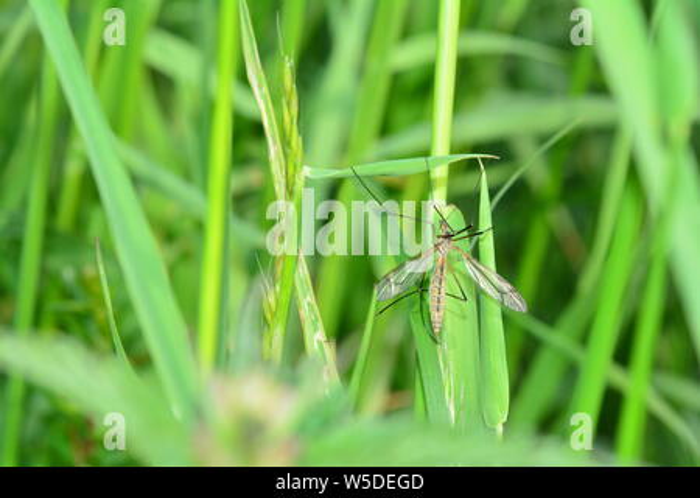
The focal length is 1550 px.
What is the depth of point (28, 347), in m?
0.224
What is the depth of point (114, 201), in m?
0.298
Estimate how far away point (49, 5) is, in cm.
31.1
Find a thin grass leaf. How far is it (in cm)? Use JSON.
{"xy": [492, 327], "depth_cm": 32.2}
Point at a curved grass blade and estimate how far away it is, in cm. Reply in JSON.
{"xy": [109, 307], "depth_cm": 31.8}
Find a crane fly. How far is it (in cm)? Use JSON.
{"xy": [439, 271], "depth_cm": 34.1}
